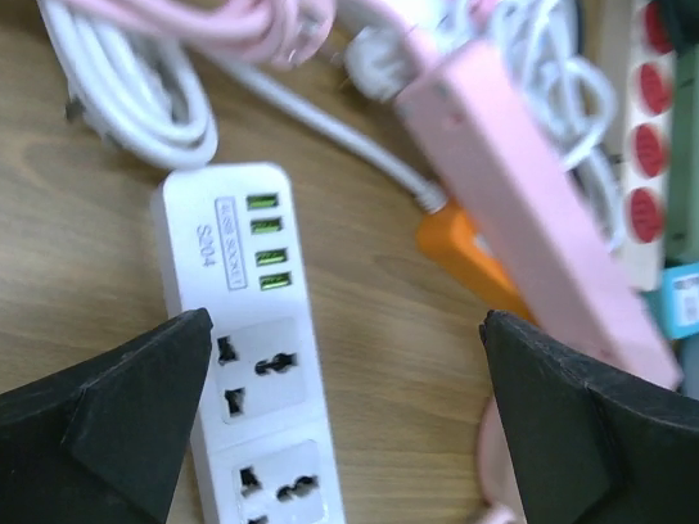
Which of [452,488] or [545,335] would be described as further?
[452,488]

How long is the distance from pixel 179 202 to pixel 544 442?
140 mm

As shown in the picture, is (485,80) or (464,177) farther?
(464,177)

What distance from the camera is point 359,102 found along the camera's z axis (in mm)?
255

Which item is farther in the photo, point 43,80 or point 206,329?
point 43,80

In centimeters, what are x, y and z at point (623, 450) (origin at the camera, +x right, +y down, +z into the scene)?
(4.0, 2.7, 7.0)

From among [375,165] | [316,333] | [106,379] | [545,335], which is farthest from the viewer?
[375,165]

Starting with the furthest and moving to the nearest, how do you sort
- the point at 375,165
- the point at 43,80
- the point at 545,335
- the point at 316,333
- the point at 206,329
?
the point at 375,165, the point at 316,333, the point at 43,80, the point at 206,329, the point at 545,335

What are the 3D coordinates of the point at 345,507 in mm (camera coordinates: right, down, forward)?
(-2, 117, 237)

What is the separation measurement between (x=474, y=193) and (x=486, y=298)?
3.07 inches

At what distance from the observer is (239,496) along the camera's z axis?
0.184 meters

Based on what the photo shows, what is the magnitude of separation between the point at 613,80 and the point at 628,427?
1.071 ft

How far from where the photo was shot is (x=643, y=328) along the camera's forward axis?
0.234 meters

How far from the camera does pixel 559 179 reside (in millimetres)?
212

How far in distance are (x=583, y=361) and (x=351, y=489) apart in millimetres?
172

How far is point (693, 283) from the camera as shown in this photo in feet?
1.111

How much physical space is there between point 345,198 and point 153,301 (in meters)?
0.100

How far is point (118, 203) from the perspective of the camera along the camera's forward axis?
200mm

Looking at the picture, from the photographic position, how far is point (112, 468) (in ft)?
0.309

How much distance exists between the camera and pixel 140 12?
0.153m

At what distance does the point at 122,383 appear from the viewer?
3.88 inches

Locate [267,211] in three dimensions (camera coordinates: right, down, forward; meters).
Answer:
(-0.031, -0.020, 0.197)

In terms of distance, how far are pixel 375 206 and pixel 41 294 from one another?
5.89 inches
